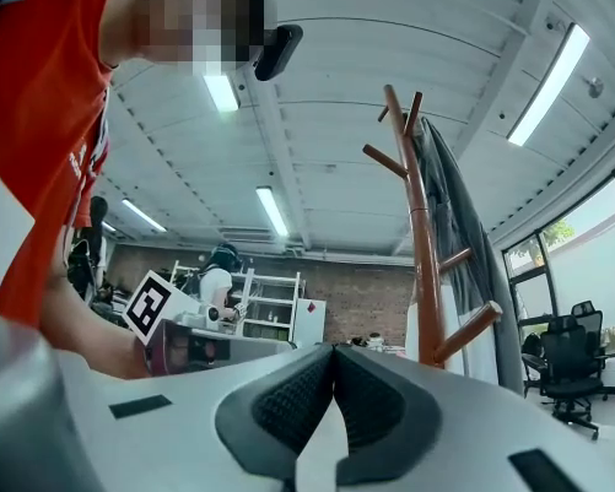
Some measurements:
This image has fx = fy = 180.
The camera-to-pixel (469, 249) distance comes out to 0.7ft.
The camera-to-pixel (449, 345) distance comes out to 0.5ft.
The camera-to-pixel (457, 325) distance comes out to 0.6ft.
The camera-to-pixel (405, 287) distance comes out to 12.0ft.
